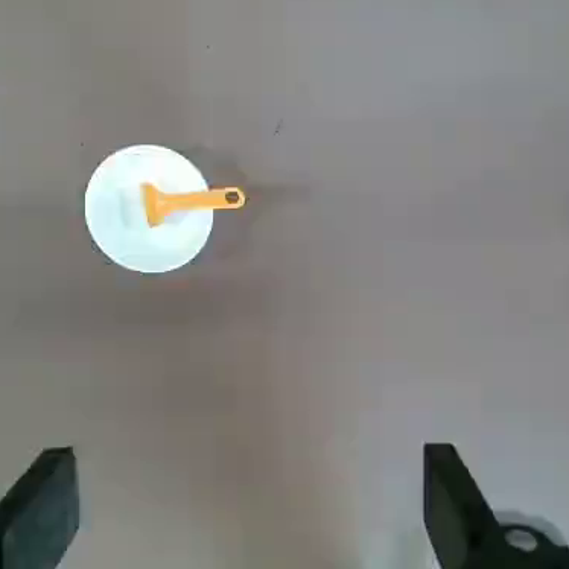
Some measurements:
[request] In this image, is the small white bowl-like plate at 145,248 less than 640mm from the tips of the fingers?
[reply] Yes
